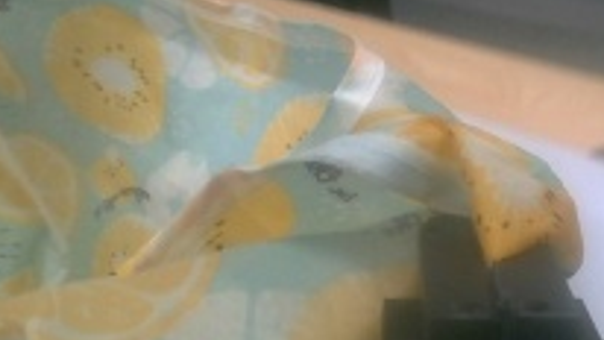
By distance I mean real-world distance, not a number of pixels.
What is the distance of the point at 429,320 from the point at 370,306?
2.5 centimetres

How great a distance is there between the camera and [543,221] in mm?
99

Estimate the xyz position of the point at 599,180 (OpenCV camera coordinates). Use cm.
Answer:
(16.1, 0.5, 32.5)

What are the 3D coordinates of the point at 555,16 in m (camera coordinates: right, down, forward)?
(0.674, -0.413, 1.646)

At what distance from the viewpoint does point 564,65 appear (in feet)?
4.85

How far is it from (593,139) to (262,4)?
35.7 cm

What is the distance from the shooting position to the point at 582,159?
34.1cm

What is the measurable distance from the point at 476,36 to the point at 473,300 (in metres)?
1.67

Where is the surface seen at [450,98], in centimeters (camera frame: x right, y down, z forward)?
(10.6, -5.1, 45.0)

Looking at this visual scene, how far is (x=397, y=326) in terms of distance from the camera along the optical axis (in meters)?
0.08

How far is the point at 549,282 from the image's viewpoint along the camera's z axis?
8.2 cm

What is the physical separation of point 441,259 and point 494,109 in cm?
36.0

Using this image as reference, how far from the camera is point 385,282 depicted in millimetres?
105

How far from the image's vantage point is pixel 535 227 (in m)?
0.10

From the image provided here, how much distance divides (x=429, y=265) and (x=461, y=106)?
36.6 centimetres

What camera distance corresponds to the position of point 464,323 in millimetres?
77

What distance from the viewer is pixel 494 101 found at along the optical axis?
0.44m
